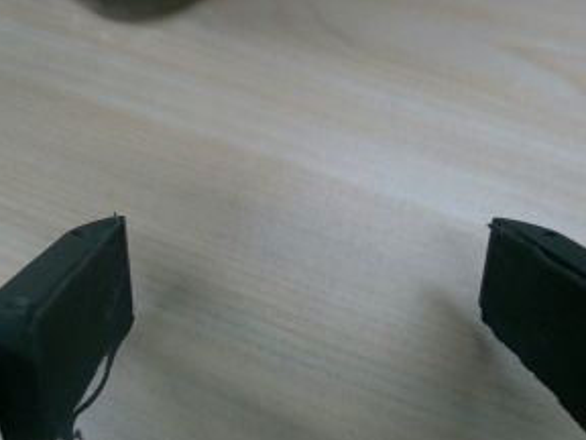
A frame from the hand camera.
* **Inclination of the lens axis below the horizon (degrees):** 64
